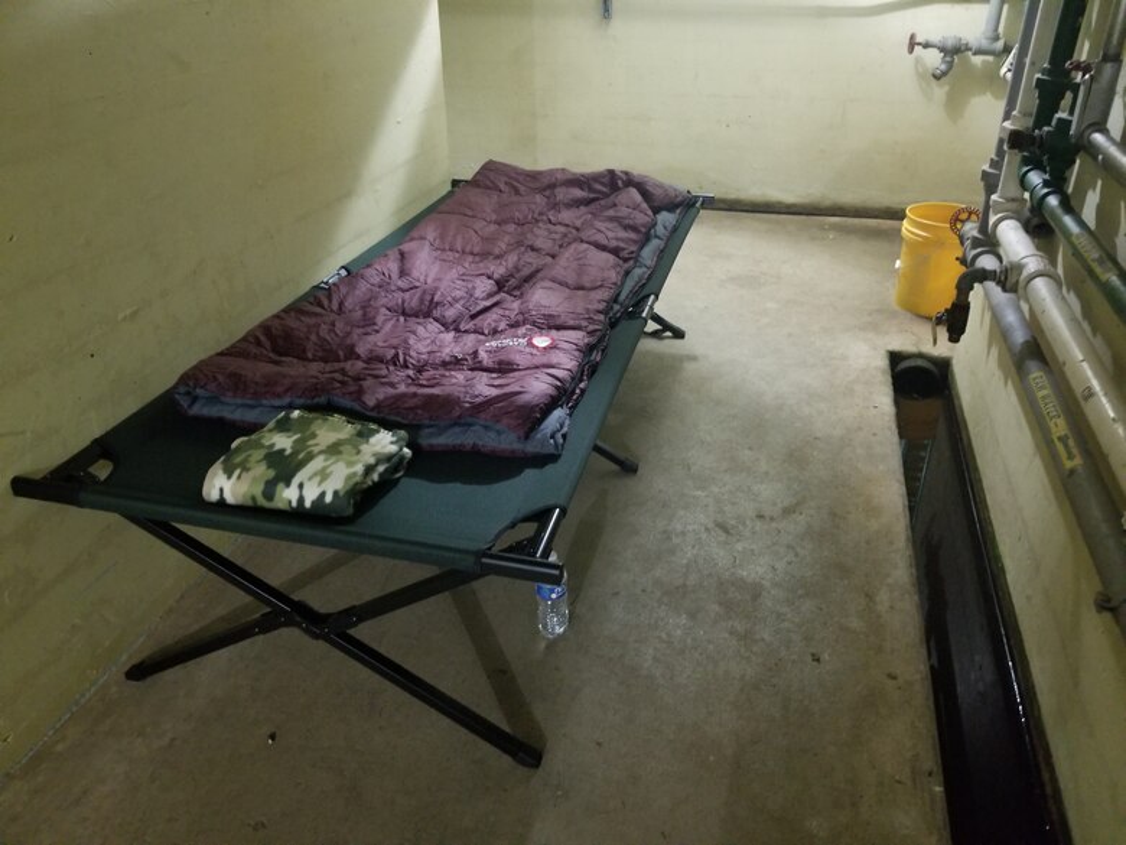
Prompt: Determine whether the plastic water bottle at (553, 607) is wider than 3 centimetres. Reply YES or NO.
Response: YES.

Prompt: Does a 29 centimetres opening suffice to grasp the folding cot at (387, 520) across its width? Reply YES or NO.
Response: NO.

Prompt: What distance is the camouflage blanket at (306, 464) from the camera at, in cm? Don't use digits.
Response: One hundred fifty centimetres.

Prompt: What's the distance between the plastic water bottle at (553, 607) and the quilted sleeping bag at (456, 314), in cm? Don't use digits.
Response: Sixty-two centimetres.

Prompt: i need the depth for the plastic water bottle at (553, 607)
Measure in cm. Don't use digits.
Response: One hundred eighty-three centimetres.

